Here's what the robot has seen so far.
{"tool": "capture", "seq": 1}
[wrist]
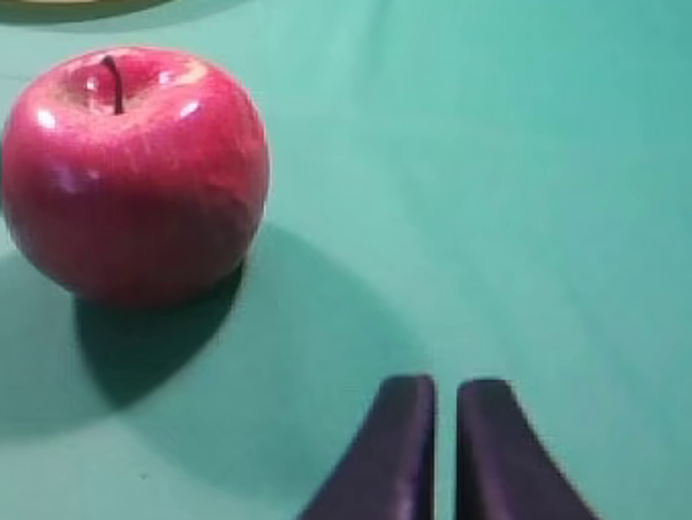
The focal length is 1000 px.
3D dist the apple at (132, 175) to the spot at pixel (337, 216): 9.6 centimeters
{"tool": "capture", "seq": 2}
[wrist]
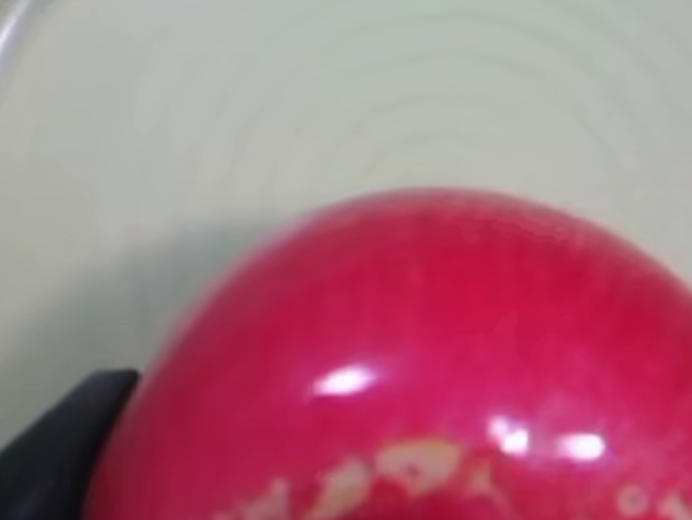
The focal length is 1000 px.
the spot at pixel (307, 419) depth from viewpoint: 7.8 centimeters
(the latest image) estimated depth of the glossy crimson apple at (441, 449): 7.6 centimeters
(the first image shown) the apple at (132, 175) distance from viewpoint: 27.9 centimeters
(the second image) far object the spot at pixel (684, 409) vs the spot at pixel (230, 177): the spot at pixel (230, 177)
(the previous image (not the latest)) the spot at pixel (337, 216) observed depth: 35.7 centimeters
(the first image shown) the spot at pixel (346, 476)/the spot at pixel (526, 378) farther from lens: the spot at pixel (526, 378)
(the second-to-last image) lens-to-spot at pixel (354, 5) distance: 47.0 centimeters
